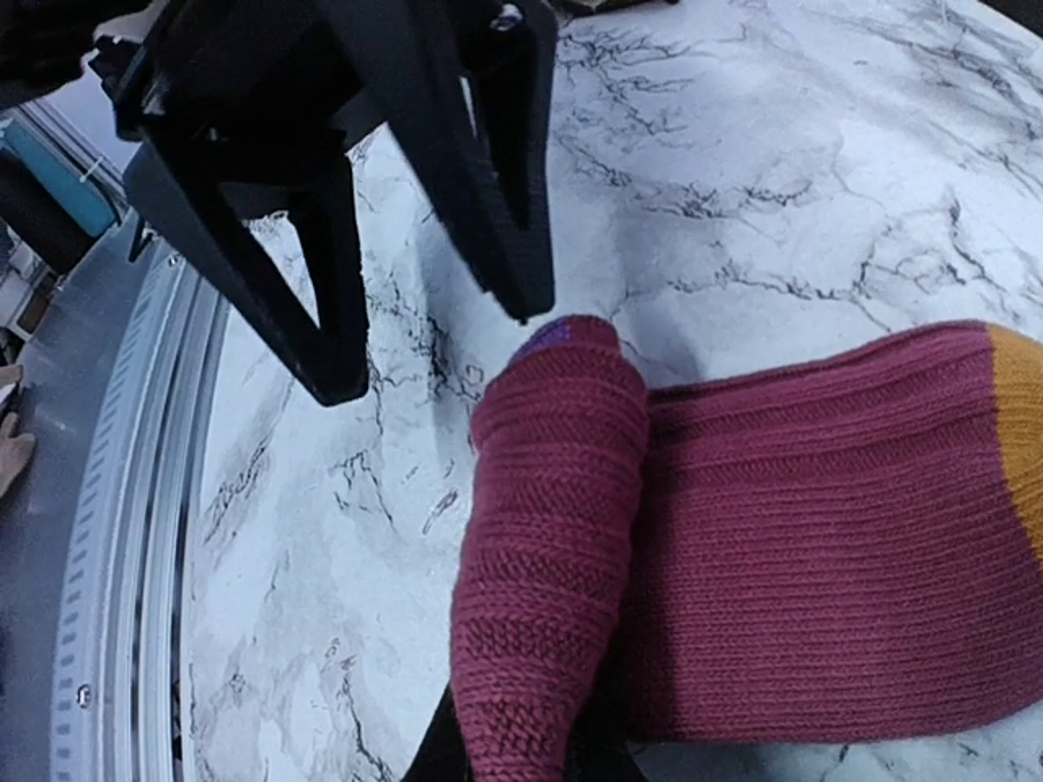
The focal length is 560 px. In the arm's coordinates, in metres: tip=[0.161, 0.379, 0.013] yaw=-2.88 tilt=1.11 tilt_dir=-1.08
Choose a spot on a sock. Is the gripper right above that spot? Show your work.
Sock: pixel (559, 427)
Spot straight below the gripper: (534, 675)
Offset right in the picture ≈ 0.021 m
Offset up in the picture ≈ 0.033 m
Picture right, in the arm's axes = (cos(yaw), sin(yaw)) = (cos(-2.88), sin(-2.88)) = (-0.966, -0.259)
Picture up, in the arm's axes = (-sin(yaw), cos(yaw)) = (0.259, -0.966)
Move = offset right * picture right + offset up * picture up = 0.021 * (-0.966, -0.259) + 0.033 * (0.259, -0.966) = (-0.012, -0.037) m
Target = tip + move = (0.161, 0.379) + (-0.012, -0.037) = (0.149, 0.342) m
Distance to move = sqrt((-0.012)^2 + (-0.037)^2) = 0.039 m
Lined up (within 0.02 m)? 0.039 >= 0.02, so no
